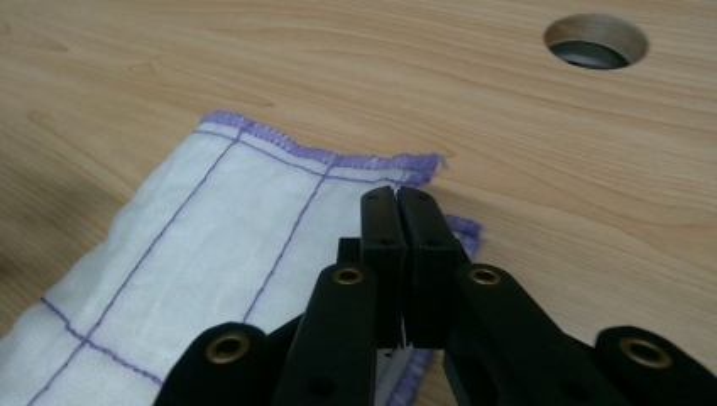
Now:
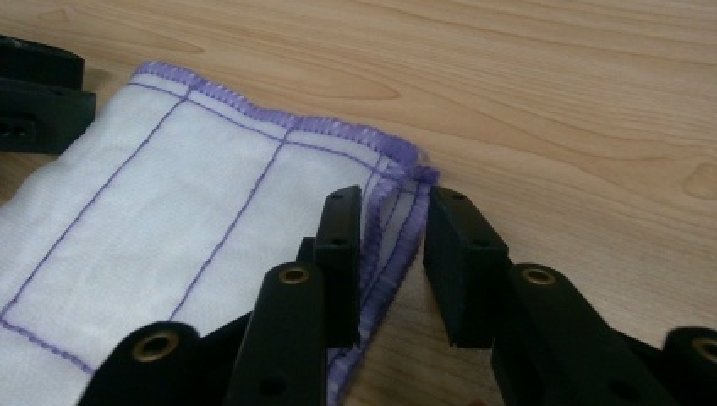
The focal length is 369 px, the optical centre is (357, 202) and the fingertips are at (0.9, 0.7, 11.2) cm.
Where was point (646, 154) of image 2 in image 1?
[687, 221]
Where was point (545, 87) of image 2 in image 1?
[588, 152]
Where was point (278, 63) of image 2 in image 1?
[341, 119]
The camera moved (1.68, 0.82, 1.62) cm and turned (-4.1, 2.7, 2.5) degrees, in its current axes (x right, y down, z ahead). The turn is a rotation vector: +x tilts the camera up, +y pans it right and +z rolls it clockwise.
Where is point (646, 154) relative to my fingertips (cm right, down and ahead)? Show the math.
In image 1: (687, 221)
Lens distortion: small
Without the rotation = (687, 221) rotated by (4.1, -2.7, -2.5) degrees = (657, 181)
Parallax in y = 181 - 154 = 27 px
Pixels from centre = 181 - 202 = -21 px
Depth = (focal length · move down - pixels from centre · move ahead) / parallax = (369 · 0.82 - (-21) · 1.62) / 27 = (302.58 - (-34.02)) / 27 = 336.6 / 27 = 12.5 cm
Right of the camera = (x - centre x) · depth / focal length = (646 - 357) · 12.5 / 369 = 9.8 cm
Down from the camera = (y - centre y) · depth / focal length = (154 - 202) · 12.5 / 369 = -1.6 cm
From the fingertips = (right, down, depth) - fingertips = (9.8, -1.6, 12.5) - (0.9, 0.7, 11.2) = (8.9, -2.3, 1.3) cm
Between the fingers? no
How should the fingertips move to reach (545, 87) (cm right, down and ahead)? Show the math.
In image 1: (588, 152)
Lens distortion: small
Without the rotation = (588, 152) rotated by (4.1, -2.7, -2.5) degrees = (564, 117)
Parallax in y = 117 - 87 = 30 px
Pixels from centre = 117 - 202 = -85 px
Depth = (focal length · move down - pixels from centre · move ahead) / parallax = (369 · 0.82 - (-85) · 1.62) / 30 = (302.58 - (-137.7)) / 30 = 440.28 / 30 = 14.7 cm
Right of the camera = (x - centre x) · depth / focal length = (545 - 357) · 14.7 / 369 = 7.5 cm
Down from the camera = (y - centre y) · depth / focal length = (87 - 202) · 14.7 / 369 = -4.6 cm
From the fingertips = (right, down, depth) - fingertips = (7.5, -4.6, 14.7) - (0.9, 0.7, 11.2) = (6.6, -5.3, 3.5) cm
Between the fingers? no
